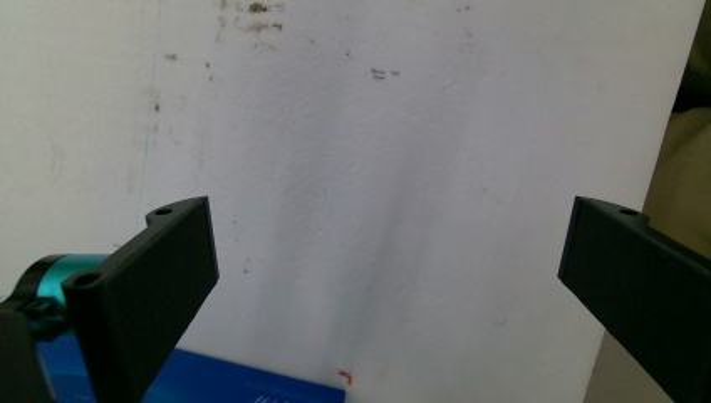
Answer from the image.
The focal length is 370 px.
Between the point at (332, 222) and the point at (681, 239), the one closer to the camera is the point at (332, 222).
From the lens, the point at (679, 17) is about eight inches away.
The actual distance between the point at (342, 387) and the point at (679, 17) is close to eleven inches.
